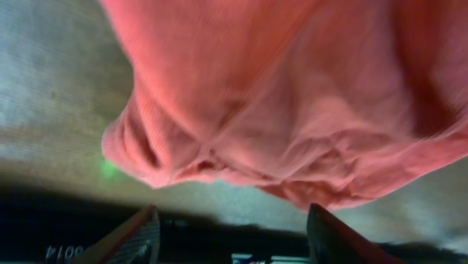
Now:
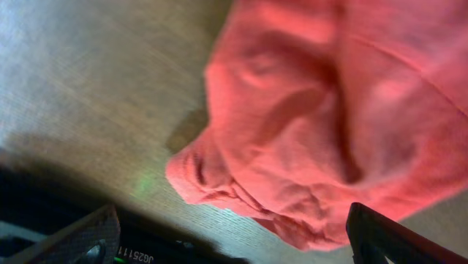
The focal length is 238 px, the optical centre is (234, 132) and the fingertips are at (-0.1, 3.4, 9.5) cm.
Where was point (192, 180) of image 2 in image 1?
[142, 161]
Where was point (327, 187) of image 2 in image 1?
[355, 133]
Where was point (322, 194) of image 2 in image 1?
[348, 144]
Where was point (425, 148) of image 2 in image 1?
out of view
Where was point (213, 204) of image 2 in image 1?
[196, 179]
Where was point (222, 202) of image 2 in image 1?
[207, 175]
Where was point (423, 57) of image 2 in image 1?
out of view
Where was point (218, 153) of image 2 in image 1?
[167, 116]
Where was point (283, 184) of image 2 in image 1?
[290, 143]
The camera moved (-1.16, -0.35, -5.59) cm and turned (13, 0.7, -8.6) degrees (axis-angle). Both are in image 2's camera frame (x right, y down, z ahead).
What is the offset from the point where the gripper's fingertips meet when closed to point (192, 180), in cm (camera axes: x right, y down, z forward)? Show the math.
Same point in image 1: (142, 161)
Lens distortion: small
With the camera's turn undone = (142, 161) rotated by (-13, -0.7, 8.6) degrees = (126, 203)
Disparity in x = 126 − 192 = -66 px
Pixels from centre = 126 − 234 = -108 px
Depth = (focal length × move right − pixels from centre × move ahead) / disparity = (238 × (-1.16) − (-108) × (-5.59)) / (-66) = (-276.08 − 603.72) / (-66) = -879.8 / (-66) = 13.3 cm
Right of the camera = (x − centre x) × depth / focal length = (192 − 234) × 13.3 / 238 = -2.3 cm
Down from the camera = (y − centre y) × depth / focal length = (180 − 132) × 13.3 / 238 = 2.7 cm
From the fingertips = (right, down, depth) − fingertips = (-2.3, 2.7, 13.3) − (-0.1, 3.4, 9.5) = (-2.2, -0.7, 3.8) cm
Between the fingers? no
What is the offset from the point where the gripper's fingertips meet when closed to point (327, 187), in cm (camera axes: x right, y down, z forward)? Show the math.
Same point in image 1: (355, 133)
Lens distortion: small
With the camera's turn undone = (355, 133) rotated by (-13, -0.7, 8.6) degrees = (350, 206)
Disparity in x = 350 − 327 = 23 px
Pixels from centre = 350 − 234 = 116 px
Depth = (focal length × move right − pixels from centre × move ahead) / disparity = (238 × (-1.16) − 116 × (-5.59)) / 23 = (-276.08 − (-648.44)) / 23 = 372.36 / 23 = 16.2 cm
Right of the camera = (x − centre x) × depth / focal length = (327 − 234) × 16.2 / 238 = 6.3 cm
Down from the camera = (y − centre y) × depth / focal length = (187 − 132) × 16.2 / 238 = 3.7 cm
From the fingertips = (right, down, depth) − fingertips = (6.3, 3.7, 16.2) − (-0.1, 3.4, 9.5) = (6.4, 0.3, 6.7) cm
Between the fingers? no
